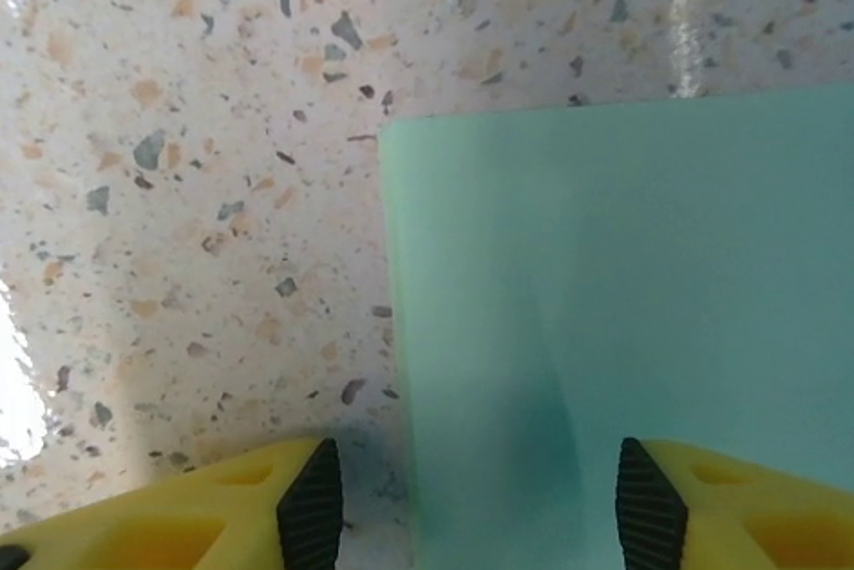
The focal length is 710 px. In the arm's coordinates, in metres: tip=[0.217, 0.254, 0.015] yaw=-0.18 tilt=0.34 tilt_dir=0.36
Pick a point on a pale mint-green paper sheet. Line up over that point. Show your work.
Pale mint-green paper sheet: at (786, 279)
Going straight down, the gripper lands at: (464, 441)
Error right in the image ≈ 0.051 m
Error up in the image ≈ 0.018 m
Image right, in the arm's axes = (cos(yaw), sin(yaw)) = (cos(-0.18), sin(-0.18)) = (0.984, -0.179)
Image up, in the arm's axes = (-sin(yaw), cos(yaw)) = (0.179, 0.984)
Move = error right × image right + error up × image up = 0.051 × (0.984, -0.179) + 0.018 × (0.179, 0.984) = (0.053, 0.009) m
Target = tip + move = (0.217, 0.254) + (0.053, 0.009) = (0.270, 0.263) m
Length of the move = √(0.053² + 0.009²) = 0.054 m
Lined up before moving (within 0.02 m)? 0.054 ≥ 0.02, so no
